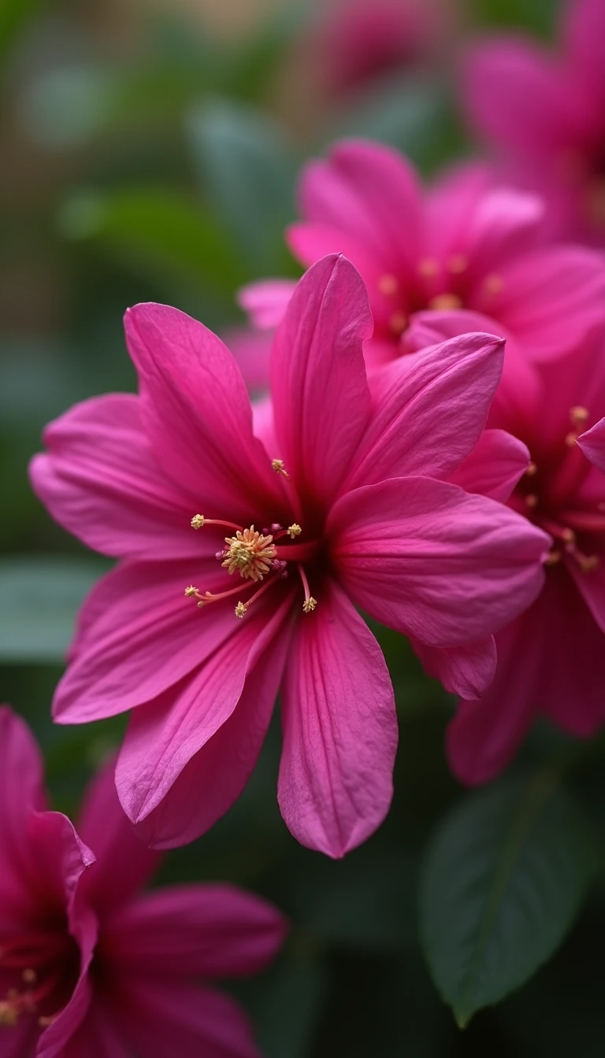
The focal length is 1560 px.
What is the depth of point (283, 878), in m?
0.30
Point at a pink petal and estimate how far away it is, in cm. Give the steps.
Pixel: (335, 730)
Endpoints: (335, 857), (337, 586)
Span in pixels = √((337 − 335)² + (857 − 586)²) = 271 px
Physical span ≈ 3.6 cm
Distance from the camera = focal length × physical span ÷ span in pixels = 1560 × 3.6 ÷ 271 = 20.7 cm
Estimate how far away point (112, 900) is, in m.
0.24
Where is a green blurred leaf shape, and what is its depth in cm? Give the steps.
Pixel: (501, 889)
Endpoints: (454, 1015), (548, 772)
Span in pixels = √((548 − 454)² + (1015 − 772)²) = 261 px
Physical span ≈ 4.1 cm
Distance from the camera = focal length × physical span ÷ span in pixels = 1560 × 4.1 ÷ 261 = 24.5 cm
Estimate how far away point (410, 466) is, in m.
0.21
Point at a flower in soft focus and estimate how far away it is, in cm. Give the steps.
Pixel: (278, 557)
Endpoints: (193, 837), (354, 270)
Span in pixels = √((354 − 193)² + (837 − 270)²) = 589 px
Physical span ≈ 8.4 cm
Distance from the camera = focal length × physical span ÷ span in pixels = 1560 × 8.4 ÷ 589 = 22.2 cm
